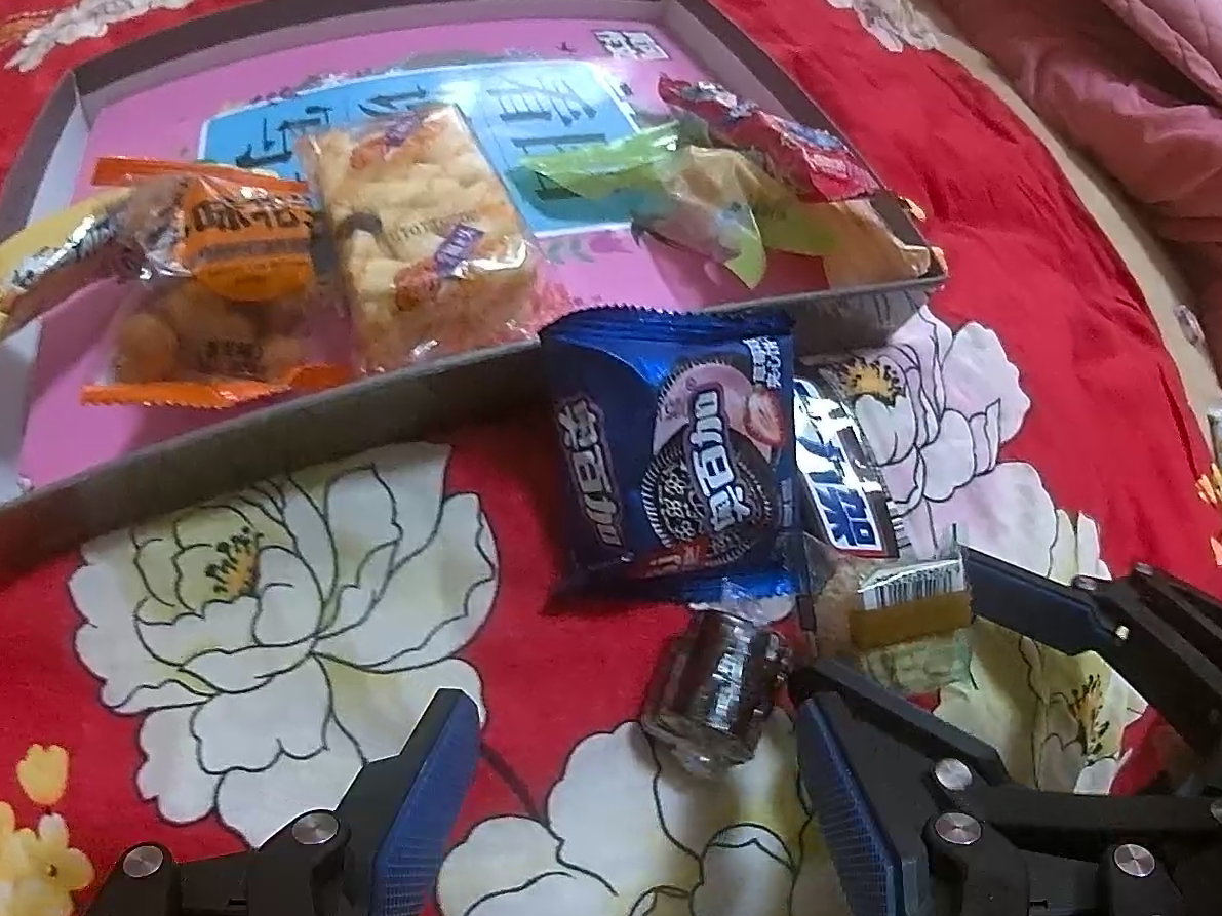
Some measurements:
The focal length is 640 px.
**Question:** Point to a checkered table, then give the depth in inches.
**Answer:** not in the image

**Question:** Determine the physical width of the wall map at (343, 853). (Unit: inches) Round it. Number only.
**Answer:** can't see any wall map

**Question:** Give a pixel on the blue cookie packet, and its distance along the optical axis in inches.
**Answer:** (676, 462), 5 inches

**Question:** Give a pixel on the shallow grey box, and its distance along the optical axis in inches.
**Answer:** (196, 462), 4 inches

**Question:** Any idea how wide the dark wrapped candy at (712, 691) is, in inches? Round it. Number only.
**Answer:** 1

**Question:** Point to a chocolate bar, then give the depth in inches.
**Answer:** (835, 472), 7 inches

